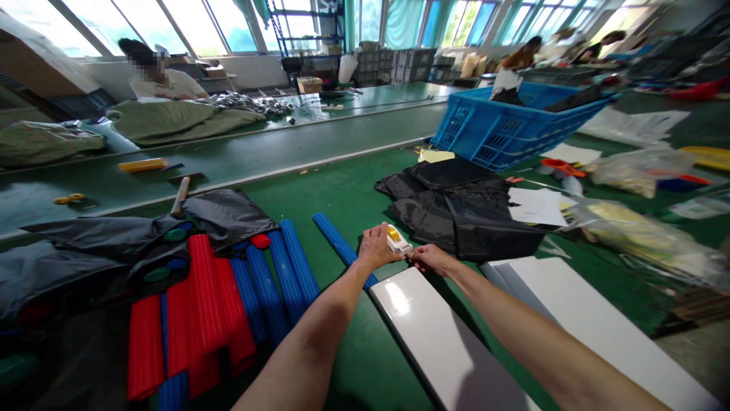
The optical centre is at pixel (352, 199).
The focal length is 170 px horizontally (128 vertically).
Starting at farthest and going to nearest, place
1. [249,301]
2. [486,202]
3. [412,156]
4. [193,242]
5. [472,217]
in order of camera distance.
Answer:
[412,156]
[486,202]
[472,217]
[193,242]
[249,301]

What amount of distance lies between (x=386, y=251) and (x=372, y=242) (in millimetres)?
44

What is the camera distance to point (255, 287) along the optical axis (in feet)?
1.322

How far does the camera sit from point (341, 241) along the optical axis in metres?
0.494

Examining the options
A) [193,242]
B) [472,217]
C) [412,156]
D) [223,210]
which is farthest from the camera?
[412,156]

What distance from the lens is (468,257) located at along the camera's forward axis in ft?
1.543

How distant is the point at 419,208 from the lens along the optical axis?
0.548m

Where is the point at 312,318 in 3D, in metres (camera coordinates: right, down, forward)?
(-0.058, 0.228, 0.253)

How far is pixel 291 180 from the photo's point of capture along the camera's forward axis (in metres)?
0.749

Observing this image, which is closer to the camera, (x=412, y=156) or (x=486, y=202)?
(x=486, y=202)

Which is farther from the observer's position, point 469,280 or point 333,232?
point 333,232

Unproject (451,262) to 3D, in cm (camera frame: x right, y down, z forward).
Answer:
(21.1, 17.5, 37.2)

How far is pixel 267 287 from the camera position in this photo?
40.5cm

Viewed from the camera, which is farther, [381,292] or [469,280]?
[381,292]

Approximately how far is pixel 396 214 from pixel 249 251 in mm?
443

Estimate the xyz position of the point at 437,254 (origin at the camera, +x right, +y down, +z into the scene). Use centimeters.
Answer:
(19.6, 16.7, 40.6)

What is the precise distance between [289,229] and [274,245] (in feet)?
0.233

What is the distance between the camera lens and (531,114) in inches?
22.95

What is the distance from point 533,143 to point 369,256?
86.5 cm

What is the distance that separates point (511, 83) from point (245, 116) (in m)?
1.565

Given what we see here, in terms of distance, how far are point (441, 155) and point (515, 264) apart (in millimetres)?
711

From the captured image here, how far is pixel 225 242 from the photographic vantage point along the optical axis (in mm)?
441

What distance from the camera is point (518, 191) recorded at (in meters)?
0.655
